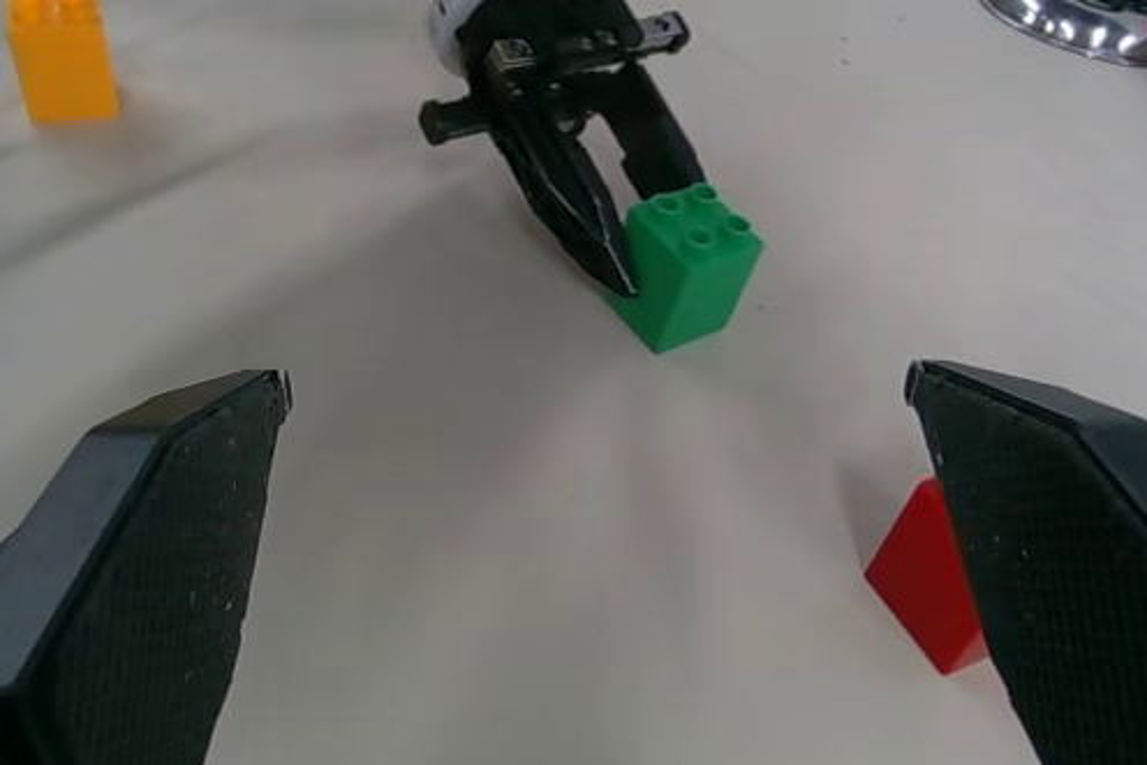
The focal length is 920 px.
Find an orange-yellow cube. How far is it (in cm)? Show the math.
Pixel: (63, 49)
Endpoints: (12, 61), (104, 42)
Span in pixels = sqrt((104 - 12)^2 + (61 - 42)^2) = 94 px
Real span: about 3.0 cm
Distance = focal length * real span / span in pixels = 920 * 3.0 / 94 = 29.4 cm
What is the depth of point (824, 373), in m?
0.292
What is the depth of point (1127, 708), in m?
0.067
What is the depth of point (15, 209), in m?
0.303
